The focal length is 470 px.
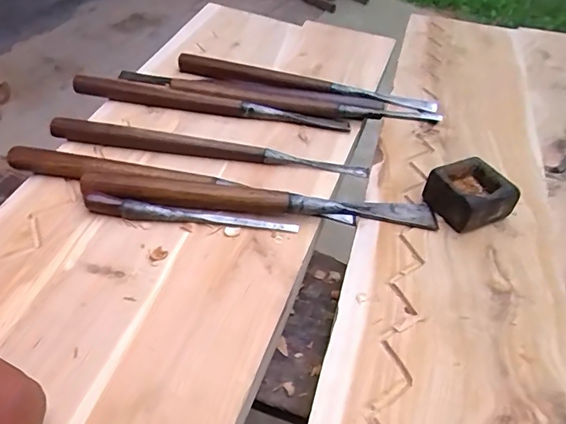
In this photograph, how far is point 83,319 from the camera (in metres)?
0.268

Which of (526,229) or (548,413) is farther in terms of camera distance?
(526,229)

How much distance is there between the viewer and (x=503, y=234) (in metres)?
0.340

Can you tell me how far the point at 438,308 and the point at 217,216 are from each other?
0.159m

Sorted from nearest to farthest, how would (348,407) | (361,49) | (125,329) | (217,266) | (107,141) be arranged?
(348,407), (125,329), (217,266), (107,141), (361,49)

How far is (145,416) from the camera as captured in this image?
234 mm

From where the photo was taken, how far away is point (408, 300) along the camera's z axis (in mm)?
291

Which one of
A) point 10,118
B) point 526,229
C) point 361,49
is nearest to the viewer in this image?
point 526,229

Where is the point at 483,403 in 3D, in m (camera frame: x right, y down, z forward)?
(0.104, 0.099, 0.243)

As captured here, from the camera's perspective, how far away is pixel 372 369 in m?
0.255

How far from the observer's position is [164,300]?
0.939ft

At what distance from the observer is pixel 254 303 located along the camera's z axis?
0.955 feet

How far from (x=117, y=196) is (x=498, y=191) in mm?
267

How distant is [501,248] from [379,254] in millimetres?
88

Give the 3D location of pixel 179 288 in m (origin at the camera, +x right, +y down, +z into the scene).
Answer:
(-0.065, 0.048, 0.296)

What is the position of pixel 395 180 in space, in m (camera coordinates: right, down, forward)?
(0.090, -0.025, 0.379)

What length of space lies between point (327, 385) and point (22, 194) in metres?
0.253

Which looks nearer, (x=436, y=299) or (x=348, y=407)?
(x=348, y=407)

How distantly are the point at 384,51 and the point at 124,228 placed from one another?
40.1cm

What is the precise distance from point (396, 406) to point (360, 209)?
5.58 inches

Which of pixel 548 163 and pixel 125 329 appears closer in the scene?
pixel 125 329

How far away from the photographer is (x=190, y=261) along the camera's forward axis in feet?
1.018

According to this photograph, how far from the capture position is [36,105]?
1.553 metres
